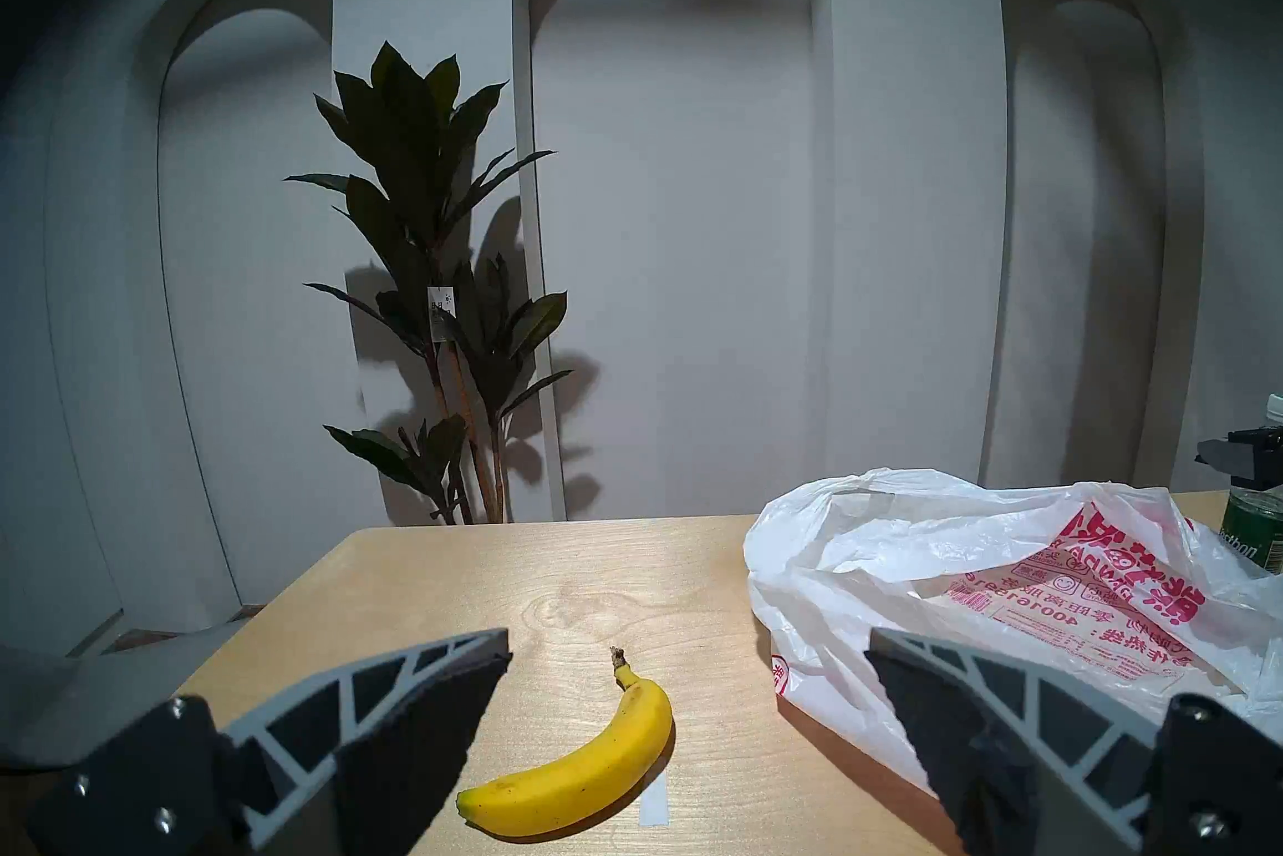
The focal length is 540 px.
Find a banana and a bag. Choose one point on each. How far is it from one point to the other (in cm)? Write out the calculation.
Banana: pixel (524, 804), depth: about 23.8 cm
Bag: pixel (1087, 578), depth: about 42.7 cm
Offset across the image: about 42.0 cm
Depth offset = 42.7 - 23.8 = 18.9 cm
Total distance = sqrt(offset across the image^2 + depth offset^2) = sqrt(42.0^2 + 18.9^2) = 46.1 cm
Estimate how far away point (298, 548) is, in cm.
176.2
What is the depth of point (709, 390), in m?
1.681
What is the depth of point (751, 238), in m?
1.548
